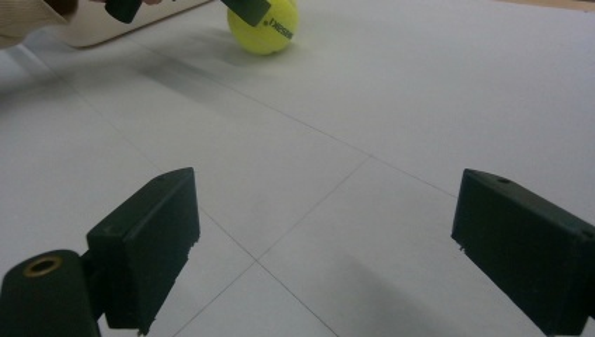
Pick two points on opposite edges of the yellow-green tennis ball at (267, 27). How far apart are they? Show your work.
Physical size ≈ 5.9 cm
Edges: (235, 35), (298, 20)
Size in pixels = √((298 - 235)² + (35 - 20)²) = 65 px
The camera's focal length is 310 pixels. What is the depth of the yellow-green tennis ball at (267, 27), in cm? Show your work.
Distance = focal length × physical size / size in pixels = 310 × 5.9 / 65 = 28.1 cm
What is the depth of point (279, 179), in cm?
18.1
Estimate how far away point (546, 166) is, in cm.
16.8
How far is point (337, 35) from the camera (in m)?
0.32
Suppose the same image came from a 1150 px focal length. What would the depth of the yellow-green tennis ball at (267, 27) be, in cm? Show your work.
Distance = focal length × physical size / size in pixels = 1150 × 5.9 / 65 = 104.4 cm
